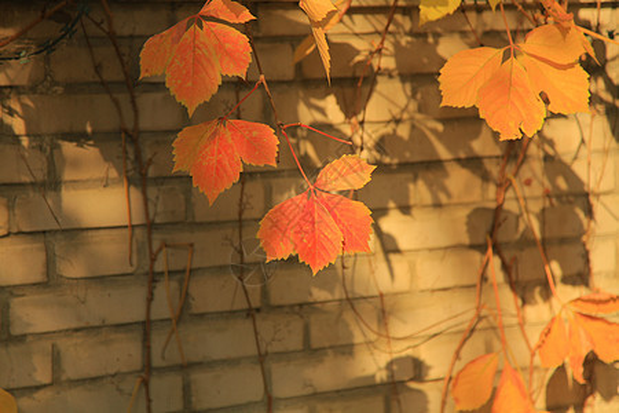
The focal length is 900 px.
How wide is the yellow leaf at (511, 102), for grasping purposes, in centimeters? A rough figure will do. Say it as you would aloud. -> seven centimetres
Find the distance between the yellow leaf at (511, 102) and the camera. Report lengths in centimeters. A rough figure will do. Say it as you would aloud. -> one hundred seven centimetres
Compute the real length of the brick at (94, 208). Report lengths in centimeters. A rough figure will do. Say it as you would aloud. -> twenty-two centimetres
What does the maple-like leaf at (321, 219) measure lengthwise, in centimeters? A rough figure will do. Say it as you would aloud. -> seventeen centimetres
